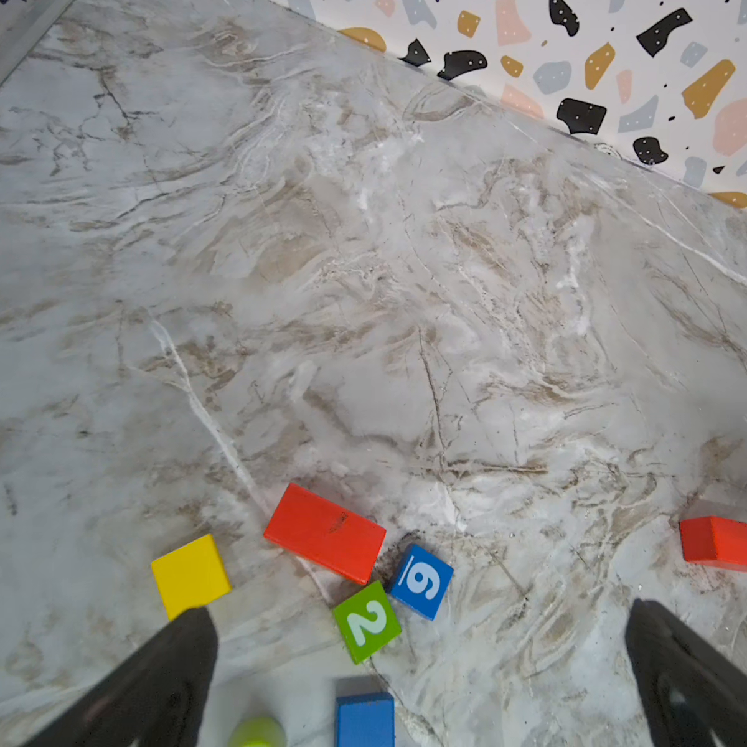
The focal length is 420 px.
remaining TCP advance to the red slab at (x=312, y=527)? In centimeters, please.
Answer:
11.4 cm forward.
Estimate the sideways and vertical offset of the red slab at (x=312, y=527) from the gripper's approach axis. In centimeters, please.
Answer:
The in-plane displacement from the gripper axis to the red slab at (x=312, y=527) amounts to 5.8 cm to the left and 7.6 cm down.
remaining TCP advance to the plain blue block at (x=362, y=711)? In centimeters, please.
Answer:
6.5 cm forward.
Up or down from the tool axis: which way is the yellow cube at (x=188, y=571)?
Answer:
It's down.
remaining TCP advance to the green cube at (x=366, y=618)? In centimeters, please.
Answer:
9.6 cm forward.
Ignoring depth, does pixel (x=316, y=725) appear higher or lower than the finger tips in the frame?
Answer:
Pixel (x=316, y=725) is lower in the frame.
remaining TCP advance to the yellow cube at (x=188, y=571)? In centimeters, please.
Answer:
9.7 cm forward.
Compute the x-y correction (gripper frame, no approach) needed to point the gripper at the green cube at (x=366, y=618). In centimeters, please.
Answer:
Move 3.0 cm to the left and 12.2 cm down.
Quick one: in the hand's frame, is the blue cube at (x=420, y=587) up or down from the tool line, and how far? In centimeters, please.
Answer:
The TCP, moving up or down in the gripper's frame to center on the blue cube at (x=420, y=587), needs to go 11.9 cm down.
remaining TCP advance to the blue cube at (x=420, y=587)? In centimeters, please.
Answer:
11.3 cm forward.
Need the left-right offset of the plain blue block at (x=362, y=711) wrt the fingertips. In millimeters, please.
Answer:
Approximately 30 mm to the left.
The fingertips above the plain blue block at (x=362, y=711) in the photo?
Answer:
Yes.
